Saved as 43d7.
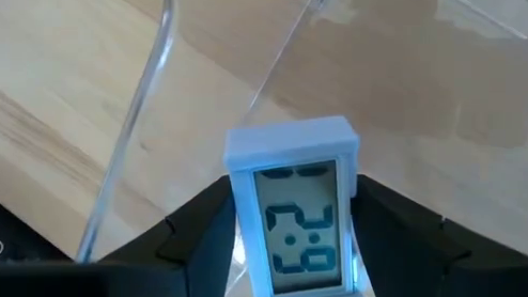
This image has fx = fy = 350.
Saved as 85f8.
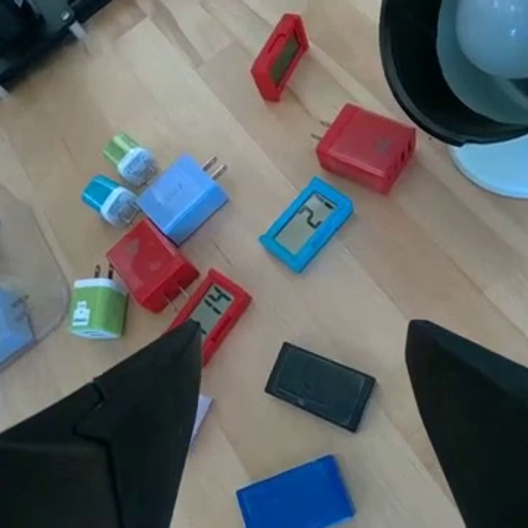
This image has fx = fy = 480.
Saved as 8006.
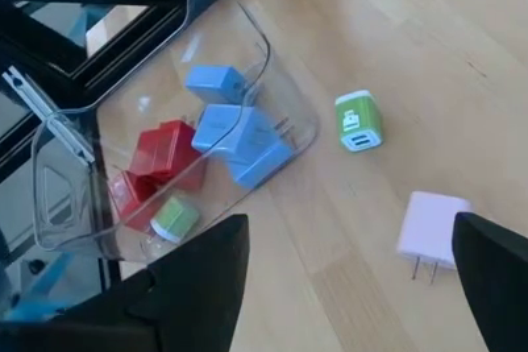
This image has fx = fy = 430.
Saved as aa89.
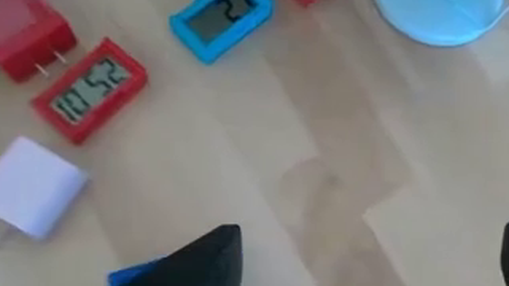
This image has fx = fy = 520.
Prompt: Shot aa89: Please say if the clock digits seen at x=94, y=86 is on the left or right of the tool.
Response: left

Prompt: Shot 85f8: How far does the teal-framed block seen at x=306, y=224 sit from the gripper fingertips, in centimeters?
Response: 23.5

